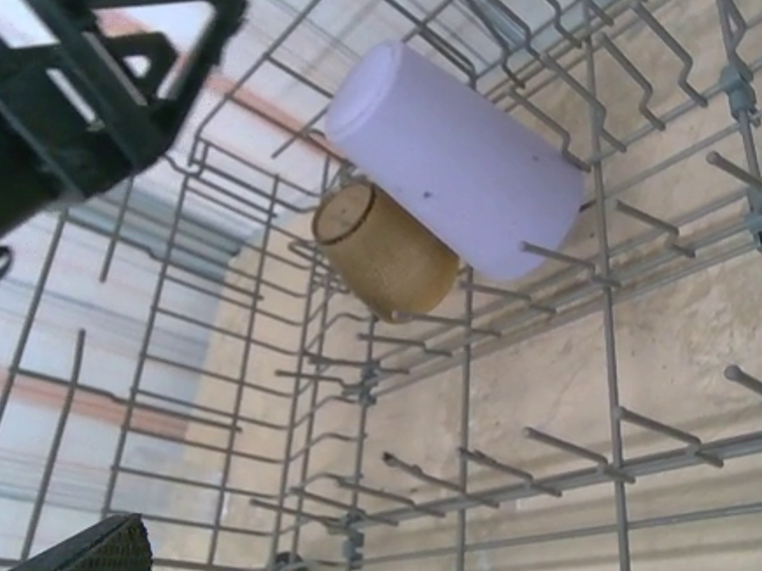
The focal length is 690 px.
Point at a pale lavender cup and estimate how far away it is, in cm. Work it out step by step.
Position in the image: (489, 188)
Edge pixels: (352, 69), (557, 244)
Apparent size = sqrt((557 - 352)^2 + (244 - 69)^2) = 270 px
Real size: about 14.2 cm
Distance = focal length * real size / apparent size = 690 * 14.2 / 270 = 36.3 cm
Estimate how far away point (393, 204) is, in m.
0.423
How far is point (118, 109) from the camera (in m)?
0.246
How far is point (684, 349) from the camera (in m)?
0.362
